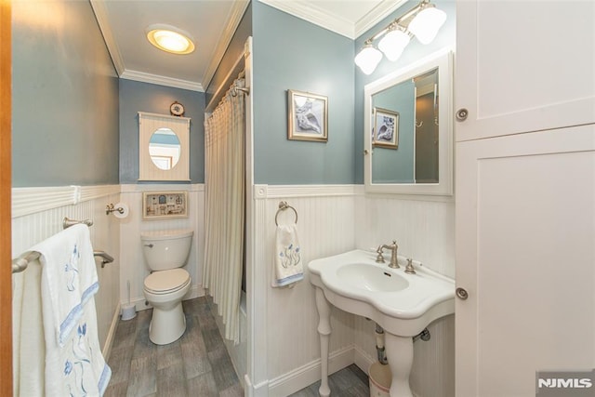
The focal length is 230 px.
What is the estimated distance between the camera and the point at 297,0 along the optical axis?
54.9 inches

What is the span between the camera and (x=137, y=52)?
198cm

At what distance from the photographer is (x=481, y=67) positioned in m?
0.74

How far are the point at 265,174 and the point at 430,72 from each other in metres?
1.05

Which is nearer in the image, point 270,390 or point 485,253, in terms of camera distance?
point 485,253

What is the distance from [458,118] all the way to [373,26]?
1.13 m

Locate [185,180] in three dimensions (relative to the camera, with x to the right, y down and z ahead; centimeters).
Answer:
(-127, -20, 257)

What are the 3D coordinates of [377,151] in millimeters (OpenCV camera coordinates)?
(537, -317, 1520)

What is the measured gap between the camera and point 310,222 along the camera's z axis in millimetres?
1534

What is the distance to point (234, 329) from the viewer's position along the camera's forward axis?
4.90ft

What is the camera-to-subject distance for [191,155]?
261cm

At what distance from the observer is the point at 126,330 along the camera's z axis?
2.08m

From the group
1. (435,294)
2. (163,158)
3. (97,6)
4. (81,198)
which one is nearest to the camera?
(435,294)

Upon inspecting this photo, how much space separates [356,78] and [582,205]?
4.71 feet

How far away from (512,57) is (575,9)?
0.13 metres

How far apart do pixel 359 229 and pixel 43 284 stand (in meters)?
1.56

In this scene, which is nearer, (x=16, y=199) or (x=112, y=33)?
(x=16, y=199)

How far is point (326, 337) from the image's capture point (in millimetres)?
1389

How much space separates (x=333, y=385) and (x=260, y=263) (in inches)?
38.4

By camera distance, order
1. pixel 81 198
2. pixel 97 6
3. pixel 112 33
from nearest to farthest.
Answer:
pixel 81 198
pixel 97 6
pixel 112 33

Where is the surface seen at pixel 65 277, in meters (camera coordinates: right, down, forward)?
(-0.71, 0.24, 0.70)

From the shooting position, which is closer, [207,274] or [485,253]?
[485,253]

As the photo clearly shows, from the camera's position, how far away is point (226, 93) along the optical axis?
5.93 ft
